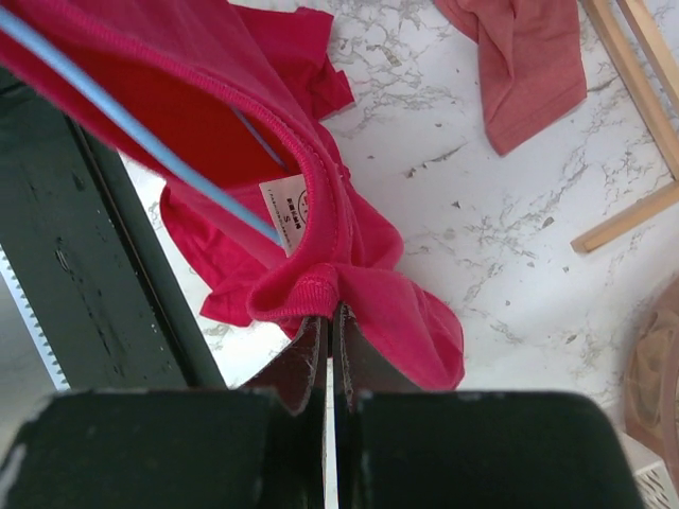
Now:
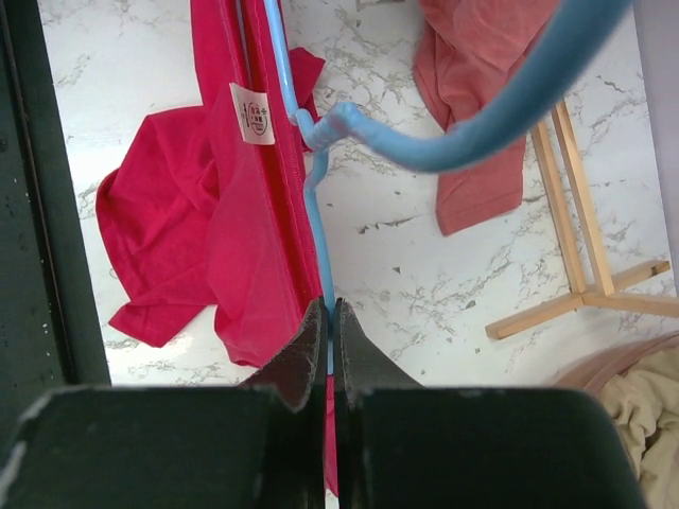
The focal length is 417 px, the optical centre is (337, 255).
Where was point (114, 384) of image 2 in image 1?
[218, 364]
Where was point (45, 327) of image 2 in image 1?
[153, 327]
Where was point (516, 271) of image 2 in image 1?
[596, 174]
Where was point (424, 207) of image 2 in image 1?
[472, 131]
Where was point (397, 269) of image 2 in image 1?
[456, 204]
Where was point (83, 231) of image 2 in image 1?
[159, 240]
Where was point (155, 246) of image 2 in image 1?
[220, 238]
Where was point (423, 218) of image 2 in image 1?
[473, 144]
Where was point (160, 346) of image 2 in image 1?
[247, 325]
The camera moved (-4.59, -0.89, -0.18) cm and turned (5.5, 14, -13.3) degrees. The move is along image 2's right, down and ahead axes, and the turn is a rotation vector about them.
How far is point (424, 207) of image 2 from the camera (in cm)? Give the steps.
Same point in image 1: (472, 131)
Lens distortion: small
Without the rotation = (472, 131) rotated by (-5.5, -14, 13.3) degrees = (383, 199)
Disparity in x = 383 - 424 = -41 px
Pixels from centre = 383 - 337 = 46 px
Depth = (focal length * move right - pixels from centre * move ahead) / disparity = (417 * (-4.59) - 46 * (-0.18)) / (-41) = (-1914.03 - (-8.28)) / (-41) = -1905.75 / (-41) = 46.5 cm
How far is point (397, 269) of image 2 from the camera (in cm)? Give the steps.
Same point in image 1: (456, 204)
Lens distortion: small
Without the rotation = (456, 204) rotated by (-5.5, -14, 13.3) degrees = (355, 261)
Disparity in x = 355 - 397 = -42 px
Pixels from centre = 355 - 337 = 18 px
Depth = (focal length * move right - pixels from centre * move ahead) / disparity = (417 * (-4.59) - 18 * (-0.18)) / (-42) = (-1914.03 - (-3.24)) / (-42) = -1910.79 / (-42) = 45.5 cm
